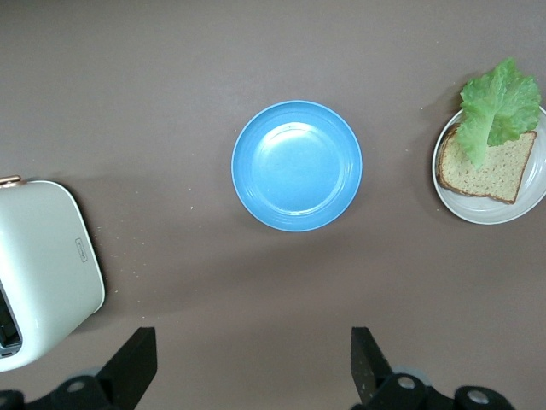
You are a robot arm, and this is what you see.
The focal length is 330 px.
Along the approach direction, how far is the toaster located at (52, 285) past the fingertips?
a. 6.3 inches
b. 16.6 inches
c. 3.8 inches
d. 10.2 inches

d

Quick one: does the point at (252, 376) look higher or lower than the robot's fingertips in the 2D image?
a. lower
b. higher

a

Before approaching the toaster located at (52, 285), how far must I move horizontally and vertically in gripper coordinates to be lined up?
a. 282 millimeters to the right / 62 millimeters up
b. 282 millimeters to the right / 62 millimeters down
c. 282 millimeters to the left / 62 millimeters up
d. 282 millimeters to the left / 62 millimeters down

d

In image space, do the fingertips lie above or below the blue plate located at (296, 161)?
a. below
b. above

a

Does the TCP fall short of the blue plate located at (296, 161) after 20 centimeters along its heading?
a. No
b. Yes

b

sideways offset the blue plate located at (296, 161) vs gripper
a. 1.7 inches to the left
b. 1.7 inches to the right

b

